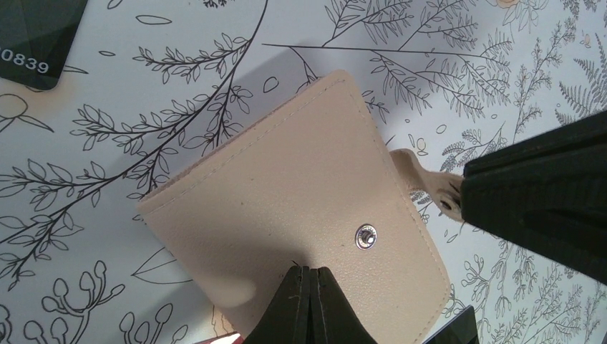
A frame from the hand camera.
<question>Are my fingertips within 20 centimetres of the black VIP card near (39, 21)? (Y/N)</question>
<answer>Y</answer>
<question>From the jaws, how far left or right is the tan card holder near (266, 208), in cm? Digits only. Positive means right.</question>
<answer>-1.3</answer>
